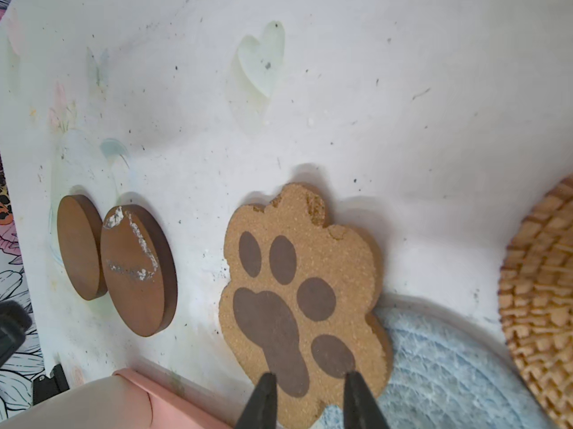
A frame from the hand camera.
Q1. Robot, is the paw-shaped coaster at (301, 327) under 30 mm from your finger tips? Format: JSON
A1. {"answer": false}

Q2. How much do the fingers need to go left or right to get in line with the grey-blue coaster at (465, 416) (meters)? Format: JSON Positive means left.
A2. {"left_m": -0.065}

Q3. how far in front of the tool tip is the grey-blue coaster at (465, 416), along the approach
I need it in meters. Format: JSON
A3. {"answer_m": 0.016}

